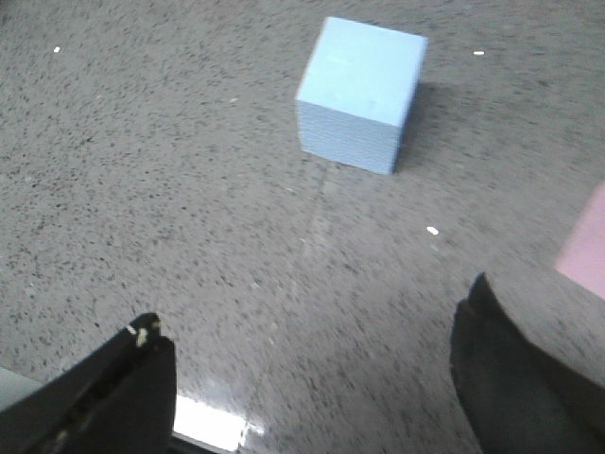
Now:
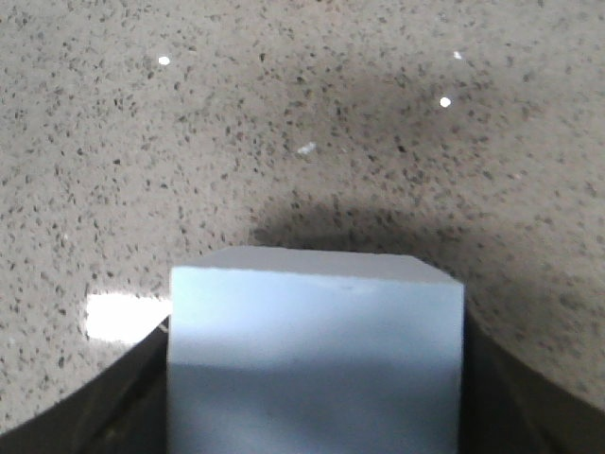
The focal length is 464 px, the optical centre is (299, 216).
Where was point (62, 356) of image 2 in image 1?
[13, 106]
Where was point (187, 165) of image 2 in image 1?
[103, 39]
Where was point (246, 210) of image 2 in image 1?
[122, 60]
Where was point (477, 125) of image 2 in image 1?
[242, 42]
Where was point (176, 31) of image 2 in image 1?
out of view
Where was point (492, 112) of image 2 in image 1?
[250, 38]
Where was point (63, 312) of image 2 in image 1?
[22, 89]
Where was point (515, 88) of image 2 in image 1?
[264, 30]
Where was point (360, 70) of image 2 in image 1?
[196, 14]
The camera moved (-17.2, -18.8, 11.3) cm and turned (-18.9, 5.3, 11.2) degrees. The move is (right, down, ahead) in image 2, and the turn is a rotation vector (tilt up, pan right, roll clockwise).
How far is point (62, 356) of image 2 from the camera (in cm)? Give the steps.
Same point in image 1: (13, 106)
Lens distortion: small
With the camera's turn undone = (13, 106) rotated by (18.9, -5.3, -11.2) degrees = (-130, -11)
Parallax in y = -11 - 356 = -367 px
Pixels from centre = -11 - 216 = -227 px
Depth = (focal length × move down - pixels from centre × move ahead) / parallax = (464 × (-18.8) - (-227) × 11.3) / (-367) = (-8723.2 - (-2565.1)) / (-367) = -6158.1 / (-367) = 16.8 cm
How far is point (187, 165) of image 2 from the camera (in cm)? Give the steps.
Same point in image 1: (103, 39)
Lens distortion: small
With the camera's turn undone = (103, 39) rotated by (18.9, -5.3, -11.2) degrees = (-54, -124)
Parallax in y = -124 - 165 = -289 px
Pixels from centre = -124 - 216 = -340 px
Depth = (focal length × move down - pixels from centre × move ahead) / parallax = (464 × (-18.8) - (-340) × 11.3) / (-289) = (-8723.2 - (-3842)) / (-289) = -4881.2 / (-289) = 16.9 cm
